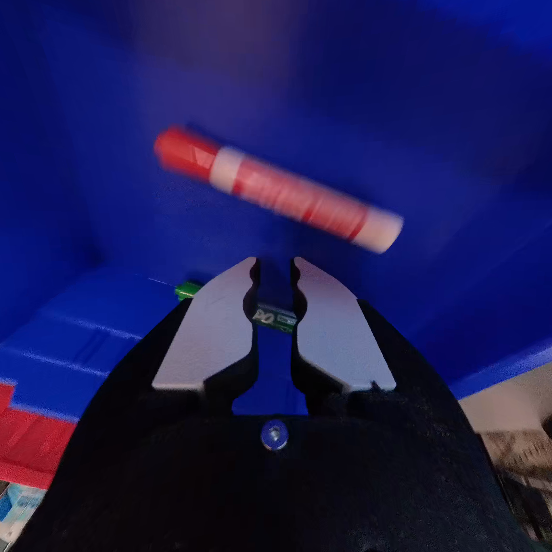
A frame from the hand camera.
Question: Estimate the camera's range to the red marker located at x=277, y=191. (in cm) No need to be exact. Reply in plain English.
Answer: The depth of the red marker located at x=277, y=191 is 11 centimeters.

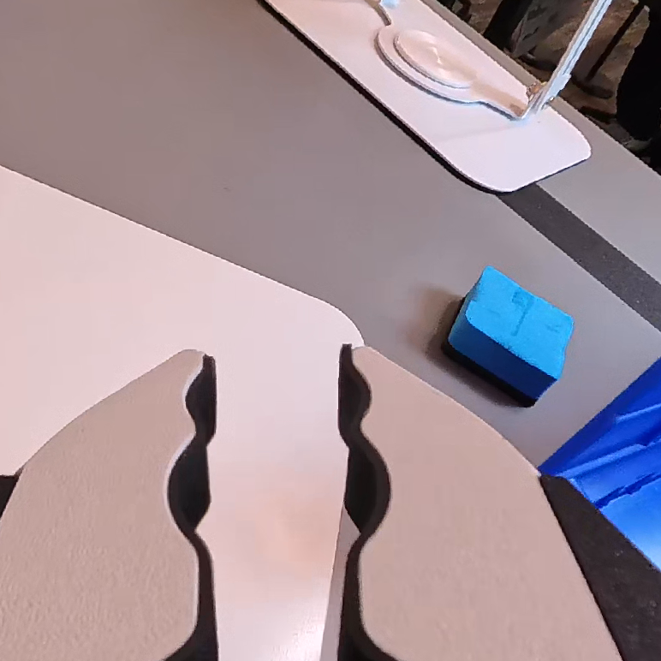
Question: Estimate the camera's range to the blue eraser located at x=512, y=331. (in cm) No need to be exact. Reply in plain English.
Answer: The depth of the blue eraser located at x=512, y=331 is 31 centimeters.

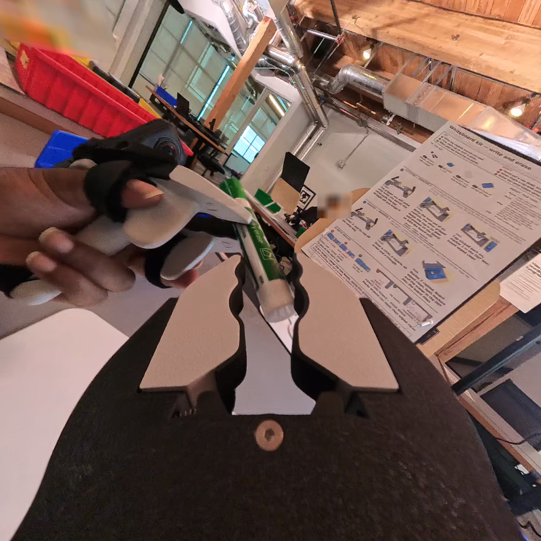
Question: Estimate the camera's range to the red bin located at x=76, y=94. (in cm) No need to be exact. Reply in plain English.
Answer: The depth of the red bin located at x=76, y=94 is 57 centimeters.

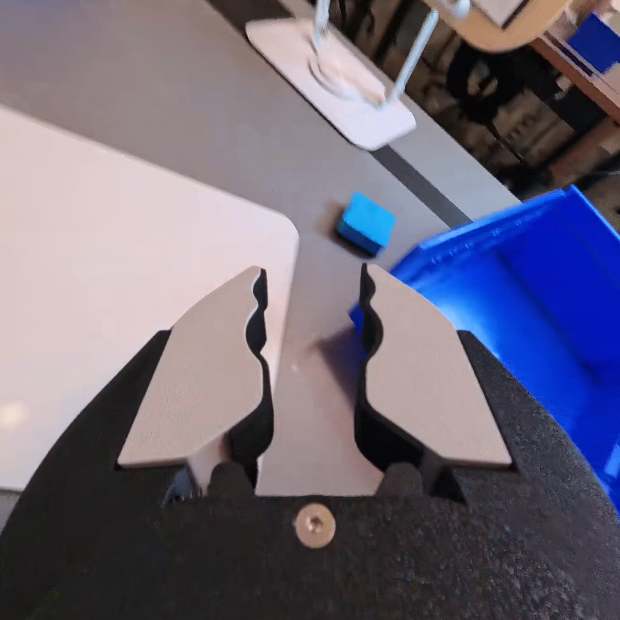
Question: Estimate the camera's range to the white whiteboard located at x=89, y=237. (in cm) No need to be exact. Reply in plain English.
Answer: The depth of the white whiteboard located at x=89, y=237 is 23 centimeters.

